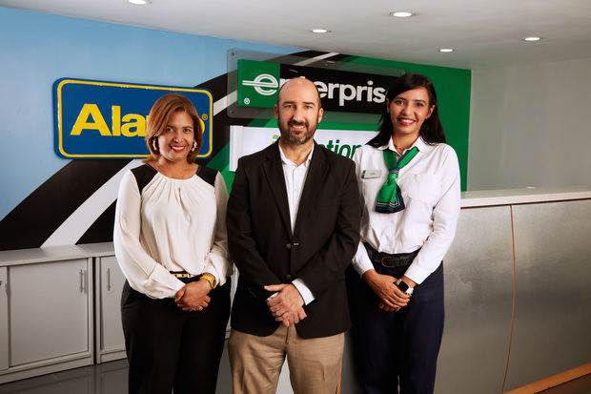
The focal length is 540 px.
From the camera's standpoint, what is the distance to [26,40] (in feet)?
13.6

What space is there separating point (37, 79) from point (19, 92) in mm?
168

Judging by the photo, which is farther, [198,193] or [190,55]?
[190,55]

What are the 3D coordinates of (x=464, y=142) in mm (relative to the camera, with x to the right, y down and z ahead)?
(2365, -759, 7484)

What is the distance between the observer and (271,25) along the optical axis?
179 inches

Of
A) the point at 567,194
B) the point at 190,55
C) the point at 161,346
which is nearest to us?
the point at 161,346

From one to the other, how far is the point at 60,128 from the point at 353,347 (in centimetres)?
312

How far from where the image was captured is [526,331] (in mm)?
3303

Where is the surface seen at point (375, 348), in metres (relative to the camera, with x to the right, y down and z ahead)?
(0.33, 0.63, 2.23)

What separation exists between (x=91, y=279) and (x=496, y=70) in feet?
18.8

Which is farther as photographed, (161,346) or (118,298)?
(118,298)

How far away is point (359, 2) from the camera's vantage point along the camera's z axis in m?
3.74

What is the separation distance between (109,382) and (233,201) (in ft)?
8.23

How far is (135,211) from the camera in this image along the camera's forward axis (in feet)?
6.58

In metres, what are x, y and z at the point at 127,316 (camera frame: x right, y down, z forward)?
(-0.64, 0.45, 2.04)

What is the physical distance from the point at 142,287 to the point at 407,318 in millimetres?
1053

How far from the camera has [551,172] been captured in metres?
6.62

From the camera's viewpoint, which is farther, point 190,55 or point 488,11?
point 190,55

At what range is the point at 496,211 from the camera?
2.98 meters

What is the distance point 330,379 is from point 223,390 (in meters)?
1.88

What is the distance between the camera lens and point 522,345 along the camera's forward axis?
3.30m

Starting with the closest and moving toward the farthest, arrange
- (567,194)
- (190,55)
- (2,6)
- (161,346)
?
(161,346) → (567,194) → (2,6) → (190,55)

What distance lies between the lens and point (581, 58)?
246 inches
